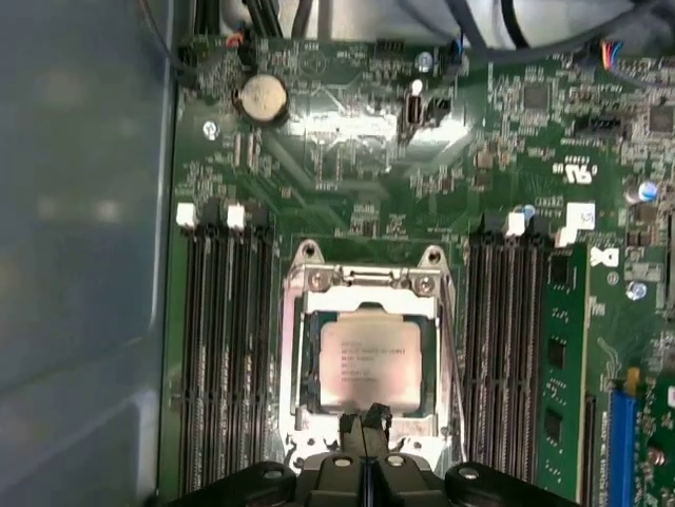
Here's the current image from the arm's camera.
please estimate depth for the cpu at (371, 362)
(A) 17.9 centimetres
(B) 12.7 centimetres
Answer: (A) 17.9 centimetres
What is the depth value of the spot at pixel (310, 388)?
(A) 74.1 centimetres
(B) 18.3 centimetres
(C) 29.2 centimetres
(D) 46.5 centimetres
Answer: (B) 18.3 centimetres
What's the camera's distance to the spot at pixel (343, 80)?
(A) 27.6 centimetres
(B) 12.9 centimetres
(C) 18.9 centimetres
Answer: (C) 18.9 centimetres
Please tell me the depth of the spot at pixel (343, 54) as seen from the camera.
(A) 9.1 centimetres
(B) 18.9 centimetres
(C) 13.1 centimetres
Answer: (B) 18.9 centimetres
depth of the spot at pixel (223, 247)
(A) 30.0 centimetres
(B) 18.2 centimetres
Answer: (B) 18.2 centimetres
Distance of the spot at pixel (138, 385) from camera < 9 centimetres?
(A) No
(B) Yes
Answer: (A) No
Where along the depth axis is the spot at pixel (367, 230), counting from the camera?
(A) 10.6 centimetres
(B) 18.8 centimetres
Answer: (B) 18.8 centimetres
